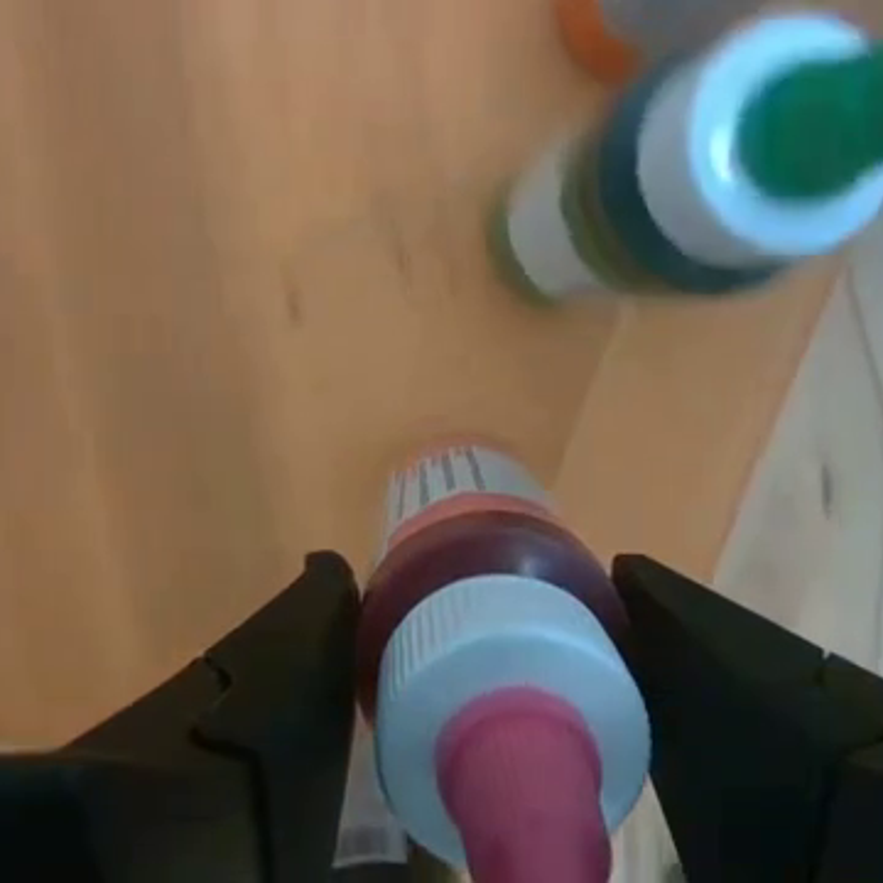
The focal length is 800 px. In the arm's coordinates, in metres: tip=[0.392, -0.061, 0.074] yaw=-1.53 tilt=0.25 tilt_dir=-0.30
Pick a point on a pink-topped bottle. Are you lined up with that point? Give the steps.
Pink-topped bottle: pixel (486, 675)
Spot straight below the gripper: (489, 586)
Gap right in the image ≈ -0.005 m
Gap up in the image ≈ 0.000 m
Image right, in the arm's axes = (cos(yaw), sin(yaw)) = (cos(-1.53), sin(-1.53)) = (0.041, -0.999)
Image up, in the arm's axes = (-sin(yaw), cos(yaw)) = (0.999, 0.041)
Move = gap right × image right + gap up × image up = -0.005 × (0.041, -0.999) + 0.000 × (0.999, 0.041) = (0.000, 0.005) m
New position = tip + move = (0.392, -0.061) + (0.000, 0.005) = (0.392, -0.056) m
Distance to move = √(0.000² + 0.005²) = 0.005 m
Lined up (within 0.02 m)? 0.005 < 0.02, so yes
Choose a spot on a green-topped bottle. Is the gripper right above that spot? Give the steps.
Green-topped bottle: pixel (729, 150)
Spot straight below the gripper: (489, 586)
Gap right in the image ≈ 0.026 m
Gap up in the image ≈ 0.055 m
Image right, in the arm's axes = (cos(yaw), sin(yaw)) = (cos(-1.53), sin(-1.53)) = (0.041, -0.999)
Image up, in the arm's axes = (-sin(yaw), cos(yaw)) = (0.999, 0.041)
Move = gap right × image right + gap up × image up = 0.026 × (0.041, -0.999) + 0.055 × (0.999, 0.041) = (0.056, -0.024) m
New position = tip + move = (0.392, -0.061) + (0.056, -0.024) = (0.448, -0.085) m
Distance to move = √(0.056² + (-0.024)²) = 0.061 m
Lined up (within 0.02 m)? 0.061 ≥ 0.02, so no
